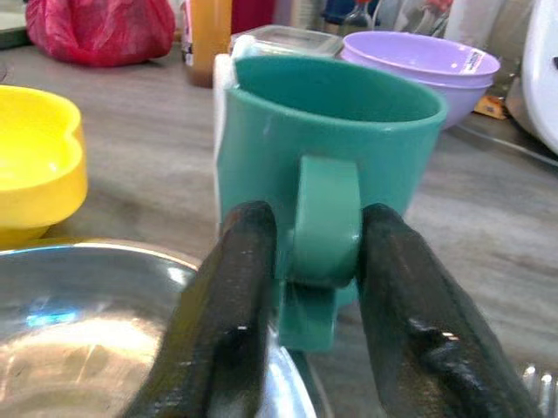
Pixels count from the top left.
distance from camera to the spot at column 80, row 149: 0.14 meters
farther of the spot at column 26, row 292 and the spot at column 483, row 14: The spot at column 483, row 14
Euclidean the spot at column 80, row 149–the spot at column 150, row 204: 0.07 meters
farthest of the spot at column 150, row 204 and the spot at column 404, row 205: The spot at column 150, row 204
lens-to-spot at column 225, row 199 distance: 0.14 meters
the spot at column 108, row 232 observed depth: 0.19 meters
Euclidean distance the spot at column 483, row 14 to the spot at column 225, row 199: 0.49 meters
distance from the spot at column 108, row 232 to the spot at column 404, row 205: 0.15 meters
